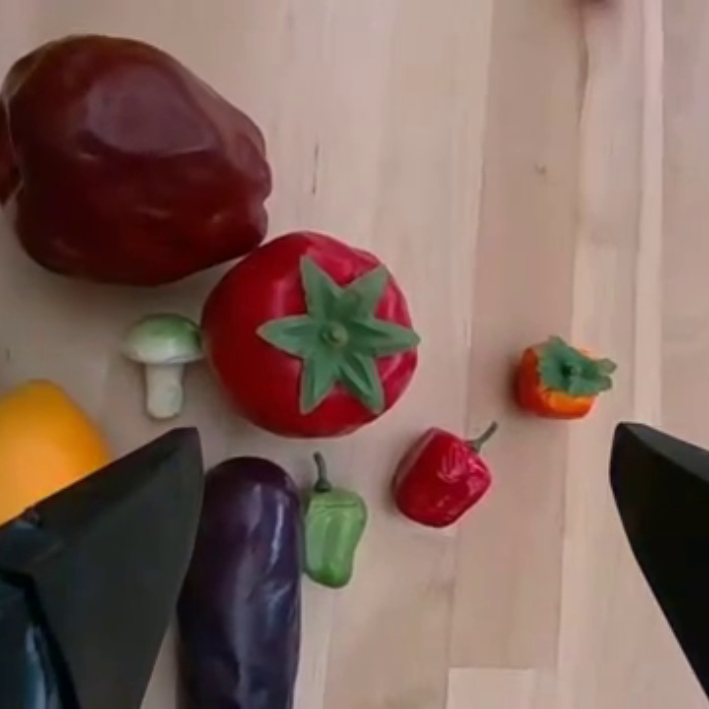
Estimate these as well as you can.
Q1. Sweeping across the image from its left edge, which of the orange pepper @ (560, 377) or the small green pepper @ (335, 515) would the gripper draw level with first?
A1. the small green pepper

Q2. If the small red pepper @ (442, 483) and the orange pepper @ (560, 377) exchange spots in this image, where does the small red pepper @ (442, 483) sit relative to the orange pepper @ (560, 377), right or left?
A2. right

Q3. Should a rope on the purple eggplant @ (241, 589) be pulled rightwards to centre it in the frame?
A3. yes

Q4. A hand reaching in from which edge of the photo is more likely to knock the purple eggplant, left or right?
A4. left

Q5. Is this statement true or false: the orange pepper @ (560, 377) is smaller than the red tomato @ (310, 341) in real life?
A5. true

Q6. Using only one horizontal arrow key, which one, left or right, walks a crosshair from the small red pepper @ (442, 483) onto the red tomato @ (310, 341)?
A6. left

